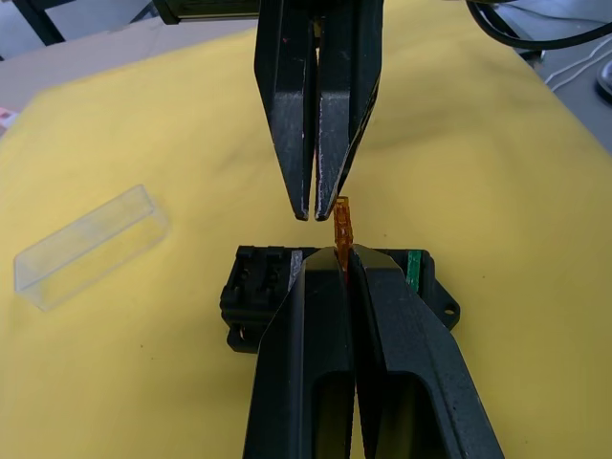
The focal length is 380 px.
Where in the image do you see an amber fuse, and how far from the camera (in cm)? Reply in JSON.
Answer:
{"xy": [342, 225], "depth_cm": 9.4}

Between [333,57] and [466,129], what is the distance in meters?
0.175

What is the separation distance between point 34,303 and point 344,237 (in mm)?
225

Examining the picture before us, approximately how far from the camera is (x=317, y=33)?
102 mm

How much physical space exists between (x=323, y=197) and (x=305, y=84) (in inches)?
1.14

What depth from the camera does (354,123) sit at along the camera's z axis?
0.091 meters

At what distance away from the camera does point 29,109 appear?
0.441m

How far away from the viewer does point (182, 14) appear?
0.128 metres

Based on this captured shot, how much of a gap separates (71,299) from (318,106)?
215 mm

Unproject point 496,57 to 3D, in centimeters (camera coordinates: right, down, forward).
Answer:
(14.5, -12.7, 28.3)

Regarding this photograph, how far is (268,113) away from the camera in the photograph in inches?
3.69

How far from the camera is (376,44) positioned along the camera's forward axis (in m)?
0.095

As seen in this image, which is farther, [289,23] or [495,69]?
[495,69]

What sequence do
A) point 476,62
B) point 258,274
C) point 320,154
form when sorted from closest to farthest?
point 320,154 → point 258,274 → point 476,62

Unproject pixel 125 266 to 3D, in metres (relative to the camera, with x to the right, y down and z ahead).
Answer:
(-0.112, 0.025, 0.237)

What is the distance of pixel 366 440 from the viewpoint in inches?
2.74

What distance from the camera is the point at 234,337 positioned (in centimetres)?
17.7

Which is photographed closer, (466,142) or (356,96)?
(356,96)
